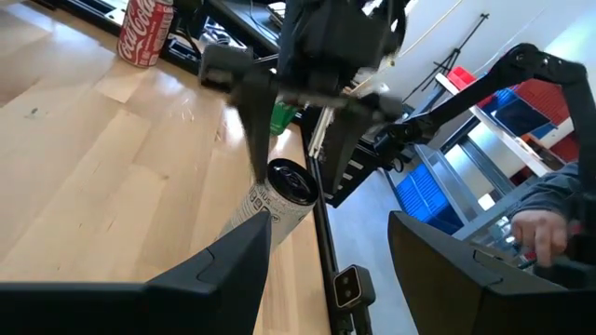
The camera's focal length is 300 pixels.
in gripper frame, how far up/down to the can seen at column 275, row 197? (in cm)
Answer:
down 5.0 centimetres
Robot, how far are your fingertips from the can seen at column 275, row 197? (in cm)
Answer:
14.2 centimetres
